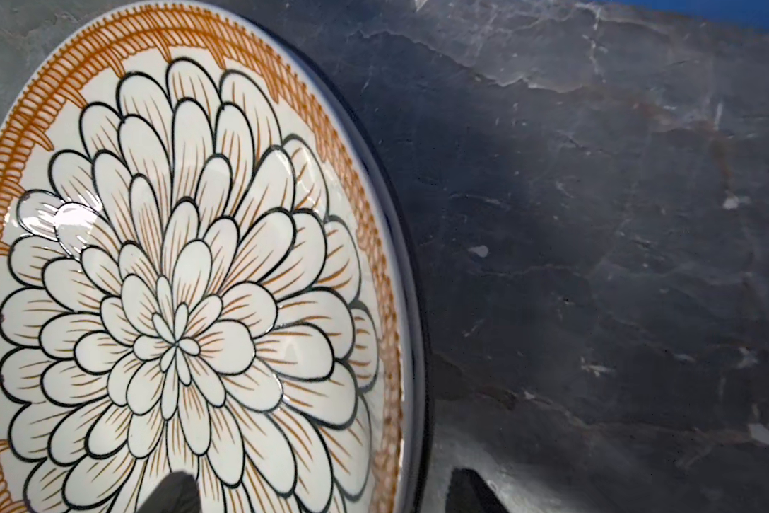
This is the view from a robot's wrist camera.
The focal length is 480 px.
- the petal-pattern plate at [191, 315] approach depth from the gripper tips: 0.083 metres
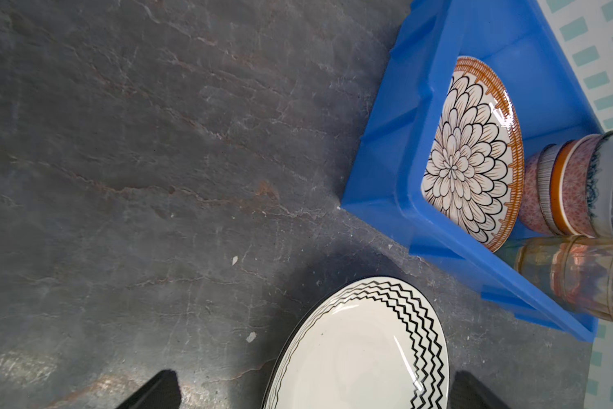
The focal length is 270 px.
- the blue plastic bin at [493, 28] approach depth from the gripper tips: 0.275 metres
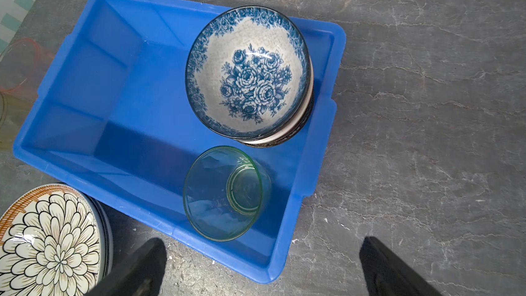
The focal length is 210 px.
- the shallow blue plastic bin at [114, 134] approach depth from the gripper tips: 0.255 metres
